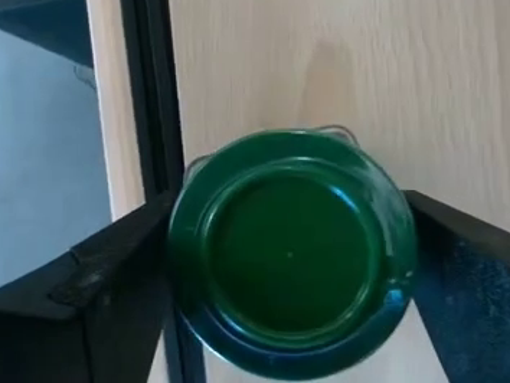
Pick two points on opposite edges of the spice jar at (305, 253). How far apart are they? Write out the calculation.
Physical size ≈ 4.1 cm
Edge pixels: (168, 261), (416, 247)
Size in the image = √((416 − 168)² + (261 − 247)²) = 248 px
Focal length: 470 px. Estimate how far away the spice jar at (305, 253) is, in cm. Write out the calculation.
Distance from the camera = focal length × physical size / size in the image = 470 × 4.1 / 248 = 7.8 cm
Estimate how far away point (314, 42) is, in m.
0.185
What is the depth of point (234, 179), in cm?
7.6
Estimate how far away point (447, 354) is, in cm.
8.6
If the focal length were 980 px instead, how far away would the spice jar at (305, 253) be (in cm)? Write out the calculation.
Distance from the camera = focal length × physical size / size in the image = 980 × 4.1 / 248 = 16.2 cm
